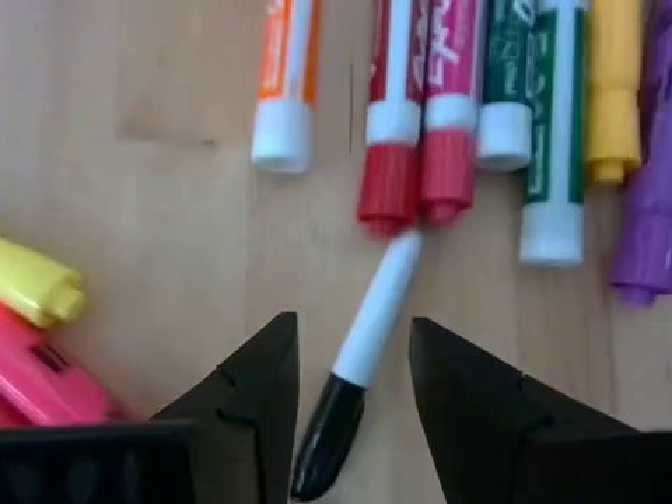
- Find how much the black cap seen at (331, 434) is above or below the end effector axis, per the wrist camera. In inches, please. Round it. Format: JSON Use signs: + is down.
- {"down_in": 2}
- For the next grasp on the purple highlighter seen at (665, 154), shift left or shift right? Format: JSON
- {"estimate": "right"}
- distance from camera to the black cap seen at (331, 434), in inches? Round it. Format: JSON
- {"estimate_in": 6}
